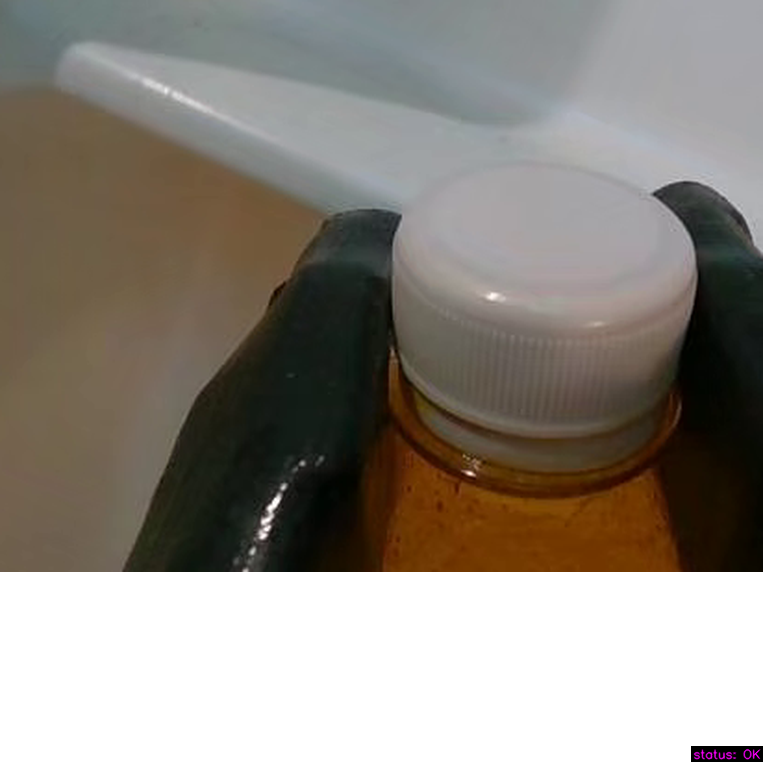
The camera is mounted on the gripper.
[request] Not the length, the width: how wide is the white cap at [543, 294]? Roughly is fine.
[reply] The estimated width of the white cap at [543, 294] is 3cm.
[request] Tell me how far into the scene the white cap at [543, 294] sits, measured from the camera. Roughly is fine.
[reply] The distance between the lens and the white cap at [543, 294] is 6cm.
